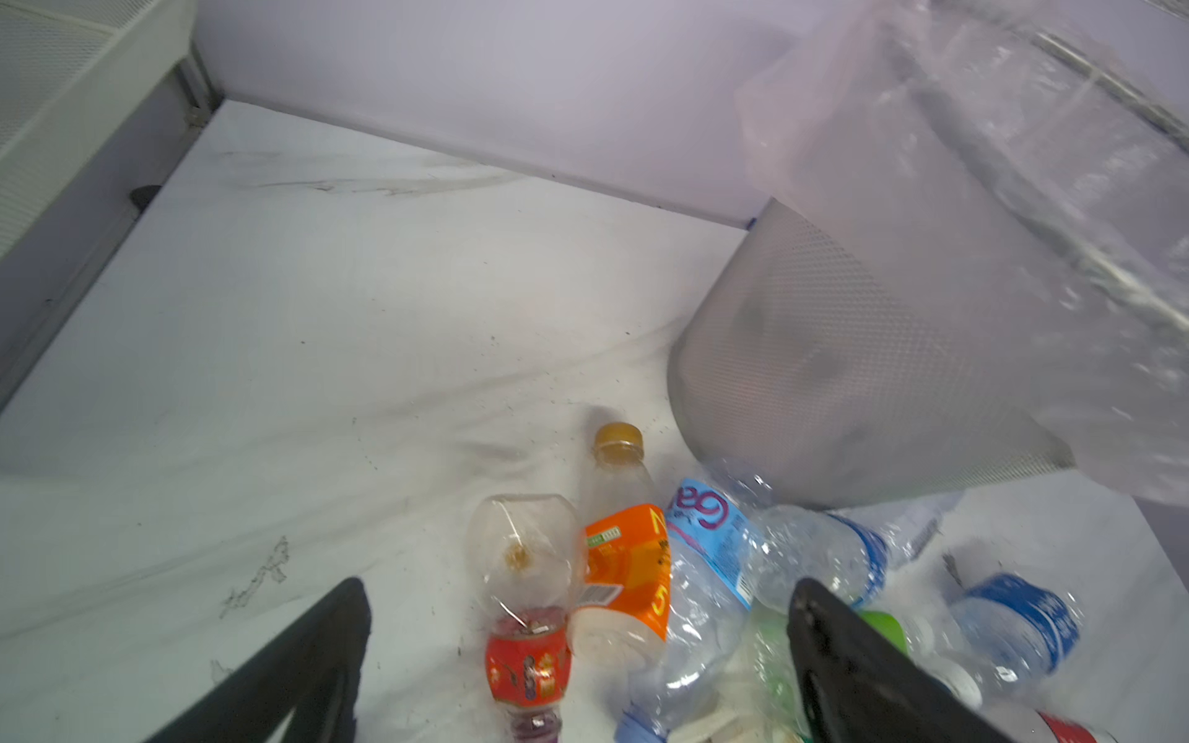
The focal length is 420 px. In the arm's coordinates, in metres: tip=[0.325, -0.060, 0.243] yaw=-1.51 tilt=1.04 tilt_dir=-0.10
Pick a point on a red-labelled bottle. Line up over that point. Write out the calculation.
Red-labelled bottle: at (527, 664)
Going straight down, the gripper lands at: (498, 630)
Offset right in the image ≈ 0.016 m
Offset up in the image ≈ -0.015 m
Image right, in the arm's axes = (cos(yaw), sin(yaw)) = (cos(-1.51), sin(-1.51)) = (0.061, -0.998)
Image up, in the arm's axes = (-sin(yaw), cos(yaw)) = (0.998, 0.061)
Move = offset right × image right + offset up × image up = 0.016 × (0.061, -0.998) + (-0.015) × (0.998, 0.061) = (-0.014, -0.017) m
New position = tip + move = (0.325, -0.060) + (-0.014, -0.017) = (0.311, -0.077) m
Length of the move = √((-0.014)² + (-0.017)²) = 0.022 m
Lined up already (within 0.02 m)? 0.022 ≥ 0.02, so no
